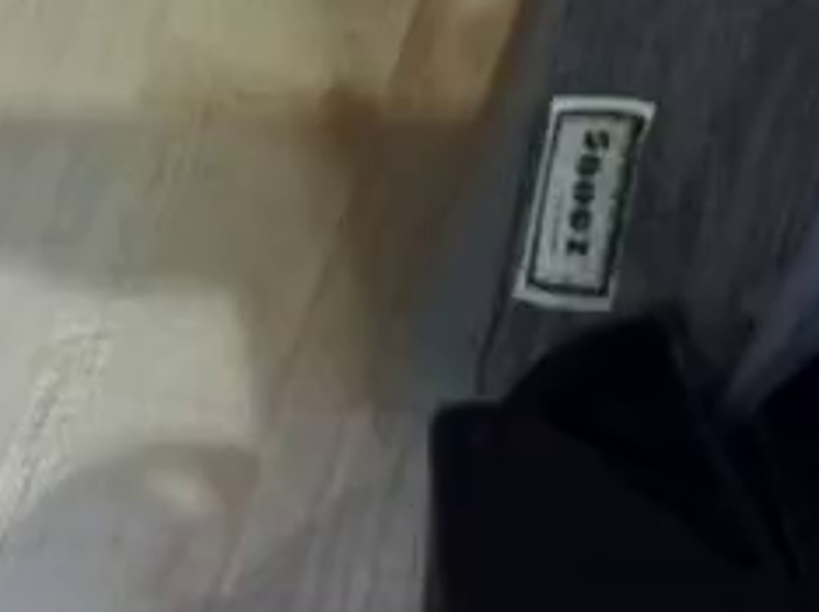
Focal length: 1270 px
object length the small label (cm): 3.5
the small label depth estimate (cm): 20.0
